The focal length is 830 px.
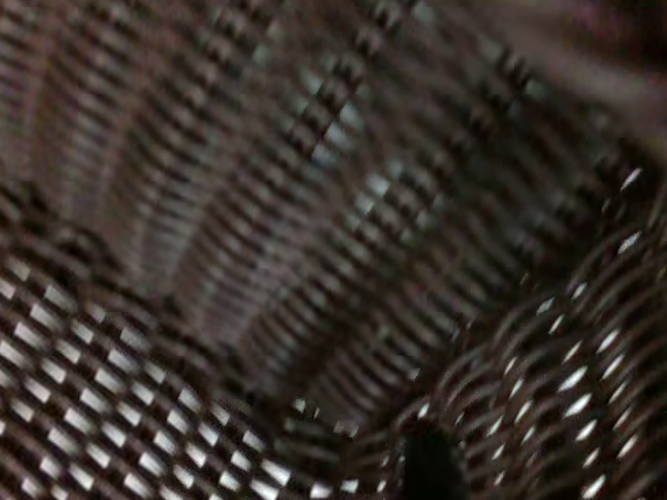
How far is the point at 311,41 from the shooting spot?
0.177 meters

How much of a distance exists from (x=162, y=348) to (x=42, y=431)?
1.48 inches

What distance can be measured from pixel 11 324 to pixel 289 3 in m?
0.120

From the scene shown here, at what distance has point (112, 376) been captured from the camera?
22.8 cm

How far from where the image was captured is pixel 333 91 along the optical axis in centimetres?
17.7

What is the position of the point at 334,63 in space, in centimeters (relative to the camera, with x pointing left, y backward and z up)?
(0.0, -17.7, 4.0)

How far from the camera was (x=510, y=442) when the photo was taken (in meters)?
0.156

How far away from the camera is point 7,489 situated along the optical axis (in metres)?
0.219

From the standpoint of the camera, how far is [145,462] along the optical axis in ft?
0.721

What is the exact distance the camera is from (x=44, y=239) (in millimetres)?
237

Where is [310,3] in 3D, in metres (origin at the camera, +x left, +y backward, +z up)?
(0.005, -0.174, 0.052)

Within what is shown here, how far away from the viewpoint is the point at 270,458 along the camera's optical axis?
228mm

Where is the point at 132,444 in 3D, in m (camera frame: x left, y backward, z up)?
(0.053, -0.222, -0.052)

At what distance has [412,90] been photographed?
17.5 centimetres
